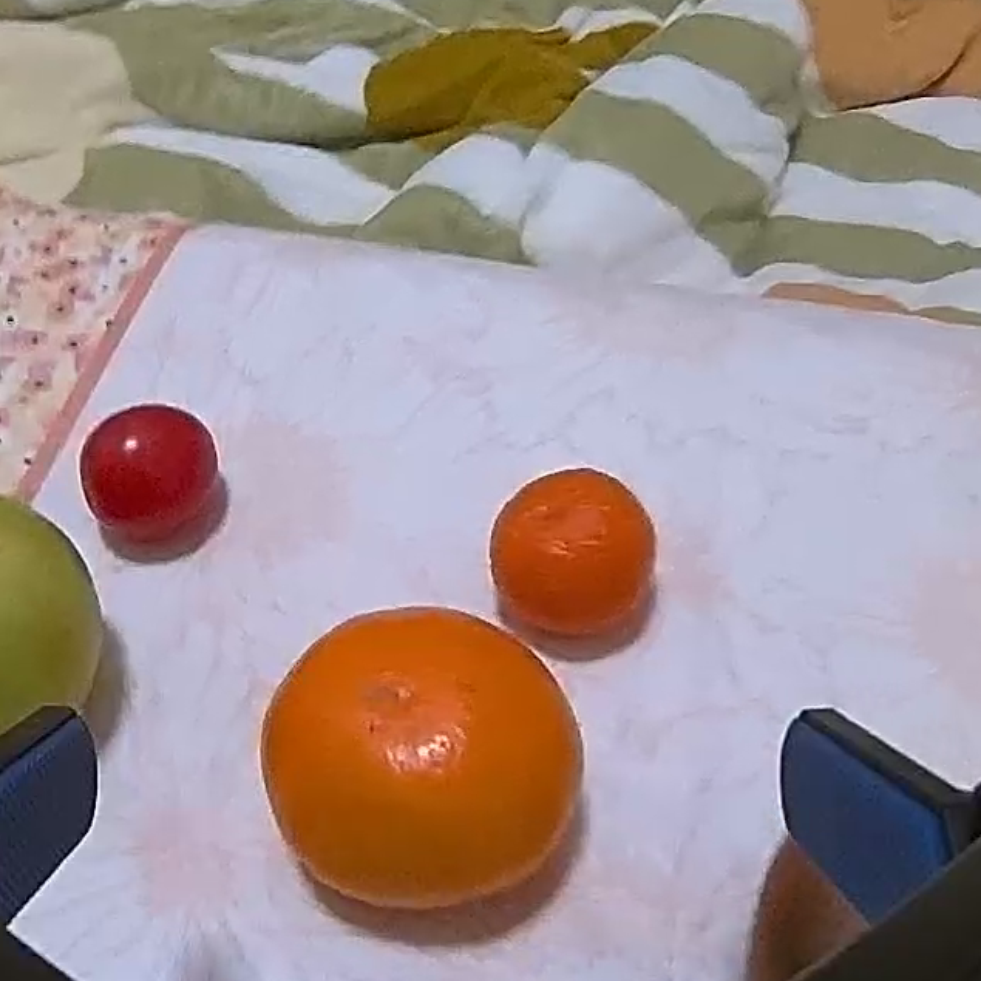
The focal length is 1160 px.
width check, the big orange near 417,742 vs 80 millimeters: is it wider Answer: No
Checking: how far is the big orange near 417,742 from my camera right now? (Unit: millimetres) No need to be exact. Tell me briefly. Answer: Somewhere near 193 millimeters.
